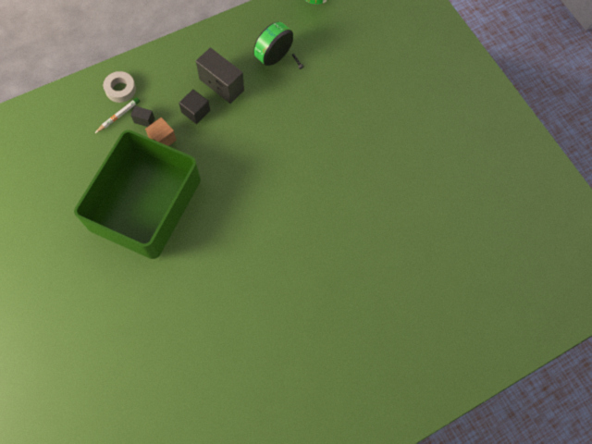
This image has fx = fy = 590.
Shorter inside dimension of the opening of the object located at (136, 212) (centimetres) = 14.0
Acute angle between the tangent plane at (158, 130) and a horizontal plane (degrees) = 0
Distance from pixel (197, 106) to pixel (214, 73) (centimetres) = 7.1
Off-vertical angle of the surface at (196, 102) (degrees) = 89
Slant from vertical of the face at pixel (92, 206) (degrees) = 0
